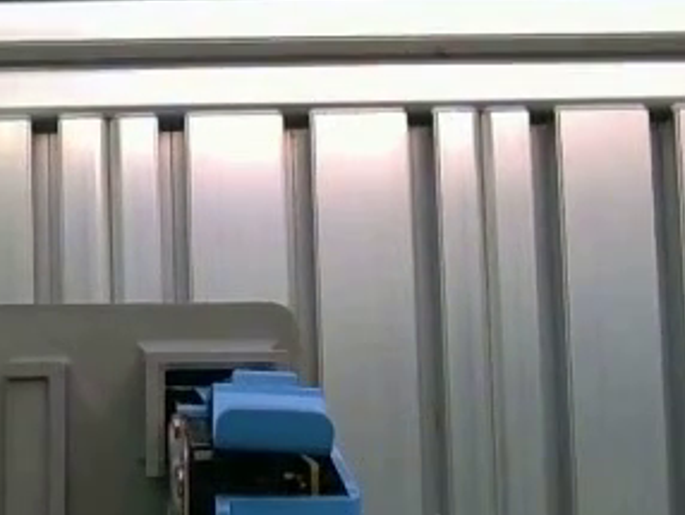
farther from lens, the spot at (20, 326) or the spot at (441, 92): the spot at (441, 92)
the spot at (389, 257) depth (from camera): 0.306 metres
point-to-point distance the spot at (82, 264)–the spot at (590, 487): 0.175 metres
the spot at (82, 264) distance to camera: 0.286 metres
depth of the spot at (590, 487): 0.313 metres
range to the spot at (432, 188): 0.313 metres
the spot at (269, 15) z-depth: 0.304 metres
